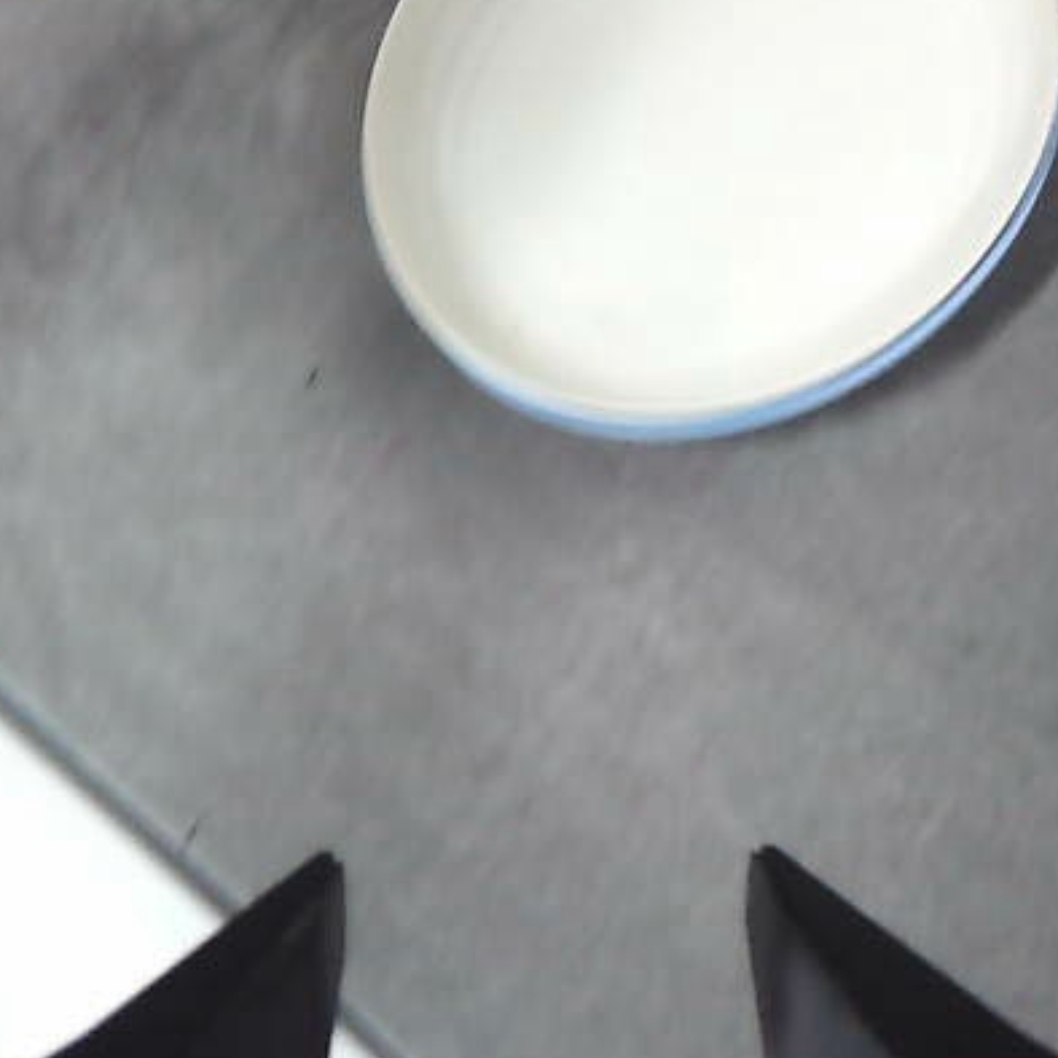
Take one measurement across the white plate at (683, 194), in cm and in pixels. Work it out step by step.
Physical size ≈ 19.7 cm
Edges: (366, 198), (1035, 198)
Size in the image = 1035 - 366 = 669 px
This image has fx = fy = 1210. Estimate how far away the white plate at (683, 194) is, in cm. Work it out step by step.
Distance = focal length · physical size / size in the image = 1210 · 19.7 / 669 = 35.6 cm
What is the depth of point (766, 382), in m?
0.341
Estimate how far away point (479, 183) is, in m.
0.401
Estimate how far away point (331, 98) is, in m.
0.442
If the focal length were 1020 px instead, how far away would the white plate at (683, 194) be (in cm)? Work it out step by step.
Distance = focal length · physical size / size in the image = 1020 · 19.7 / 669 = 30.0 cm
